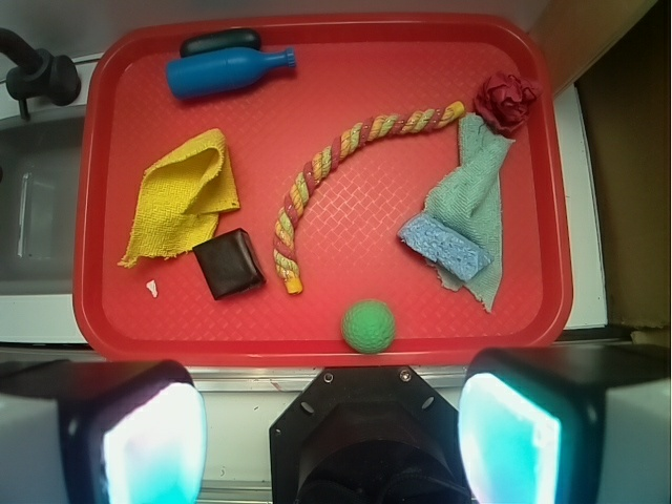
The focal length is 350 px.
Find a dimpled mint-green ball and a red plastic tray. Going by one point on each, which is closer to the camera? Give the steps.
Dimpled mint-green ball: pixel (368, 327), depth ≈ 24.9 cm
Red plastic tray: pixel (106, 158), depth ≈ 29.9 cm
Comparison: 24.9 < 29.9
Closer: dimpled mint-green ball
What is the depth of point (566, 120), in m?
0.307
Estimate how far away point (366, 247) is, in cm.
29.0
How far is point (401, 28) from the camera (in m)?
0.293
